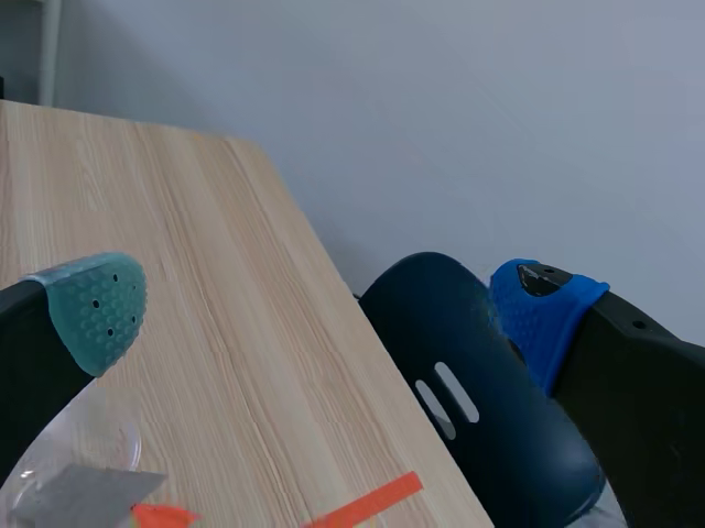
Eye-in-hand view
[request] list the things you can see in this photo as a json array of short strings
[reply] ["wooden table", "dark blue chair", "gripper finger with teal tip", "gripper finger with blue tip", "orange-red tape", "clear plastic object", "gray flat piece", "wall"]
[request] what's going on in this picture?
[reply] a gripper with one teal and one blue fingertip is held over the edge of a light wood table, with a dark blue chair beside it and a plain wall behind.
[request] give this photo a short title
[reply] gripper at the table's edge
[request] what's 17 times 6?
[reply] 102
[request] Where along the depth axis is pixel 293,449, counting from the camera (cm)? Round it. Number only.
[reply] 43
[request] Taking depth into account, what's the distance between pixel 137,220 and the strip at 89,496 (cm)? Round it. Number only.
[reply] 33
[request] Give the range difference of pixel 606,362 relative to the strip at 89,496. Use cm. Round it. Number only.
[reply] -25
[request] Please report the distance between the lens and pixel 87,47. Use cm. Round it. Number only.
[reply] 110
